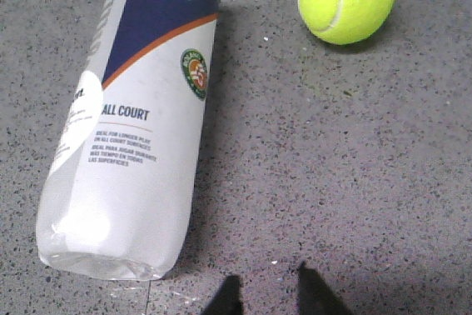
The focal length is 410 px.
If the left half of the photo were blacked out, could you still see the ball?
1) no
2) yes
2
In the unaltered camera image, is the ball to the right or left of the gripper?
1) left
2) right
2
